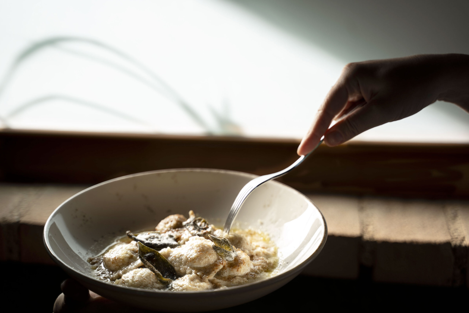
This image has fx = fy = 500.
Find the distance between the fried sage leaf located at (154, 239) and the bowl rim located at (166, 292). The distance is about 11.4 cm.
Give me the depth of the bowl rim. Estimated at 34.3 cm.
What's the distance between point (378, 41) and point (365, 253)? Looks like 26.2 cm.
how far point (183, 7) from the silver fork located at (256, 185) About 29.9 cm.
